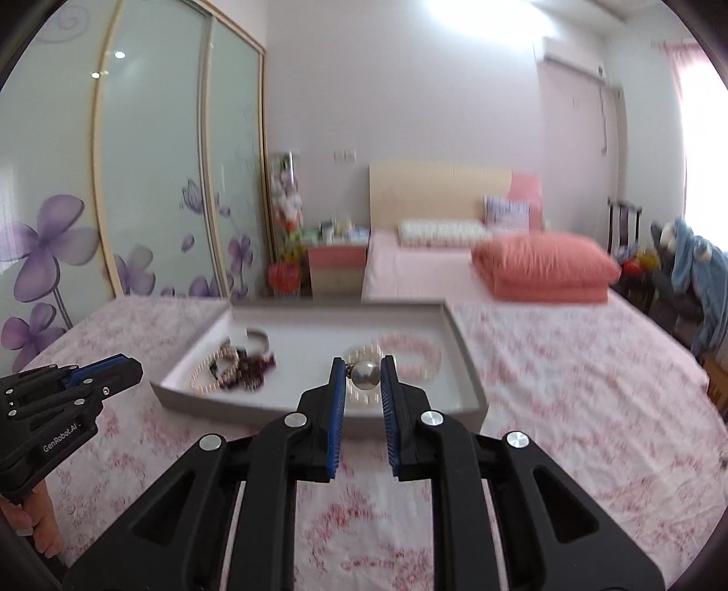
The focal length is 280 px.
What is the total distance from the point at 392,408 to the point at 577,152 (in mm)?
2957

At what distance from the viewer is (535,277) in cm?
101.5

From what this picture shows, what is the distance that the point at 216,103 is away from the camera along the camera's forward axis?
4.188 feet

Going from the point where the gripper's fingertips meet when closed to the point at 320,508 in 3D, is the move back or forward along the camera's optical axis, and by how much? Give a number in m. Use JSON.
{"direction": "forward", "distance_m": 0.026}

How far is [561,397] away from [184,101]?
1.83 metres

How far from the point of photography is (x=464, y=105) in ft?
5.90

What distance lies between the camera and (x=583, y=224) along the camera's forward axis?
2067 millimetres

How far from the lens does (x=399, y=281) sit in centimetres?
133.3

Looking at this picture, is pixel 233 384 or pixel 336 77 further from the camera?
pixel 336 77

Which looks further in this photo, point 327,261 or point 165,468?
point 327,261

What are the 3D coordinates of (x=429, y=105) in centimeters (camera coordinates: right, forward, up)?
(52.3, 182.9, 152.1)

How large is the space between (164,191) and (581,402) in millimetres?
1588

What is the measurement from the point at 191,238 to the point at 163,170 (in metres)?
0.43

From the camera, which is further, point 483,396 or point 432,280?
point 432,280

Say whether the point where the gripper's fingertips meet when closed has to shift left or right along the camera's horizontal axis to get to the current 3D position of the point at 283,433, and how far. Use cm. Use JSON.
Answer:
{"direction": "left", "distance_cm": 2.3}

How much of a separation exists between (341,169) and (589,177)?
236.9cm

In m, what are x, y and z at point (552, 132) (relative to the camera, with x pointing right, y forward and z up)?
(1.687, 1.768, 1.457)

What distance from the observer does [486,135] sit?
1.88m

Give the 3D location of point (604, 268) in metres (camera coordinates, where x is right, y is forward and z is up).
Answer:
(1.115, 0.937, 0.125)

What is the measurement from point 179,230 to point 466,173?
2.03 m

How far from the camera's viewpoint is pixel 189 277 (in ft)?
4.32

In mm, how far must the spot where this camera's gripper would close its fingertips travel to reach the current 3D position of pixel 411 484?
117

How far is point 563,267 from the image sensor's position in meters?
0.99

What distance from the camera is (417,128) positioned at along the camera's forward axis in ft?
6.30

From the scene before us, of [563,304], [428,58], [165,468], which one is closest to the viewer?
[165,468]

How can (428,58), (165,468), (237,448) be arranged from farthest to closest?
(428,58) > (165,468) > (237,448)

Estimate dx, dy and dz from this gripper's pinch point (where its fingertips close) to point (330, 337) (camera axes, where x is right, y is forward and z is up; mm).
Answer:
(-45, 232, -18)
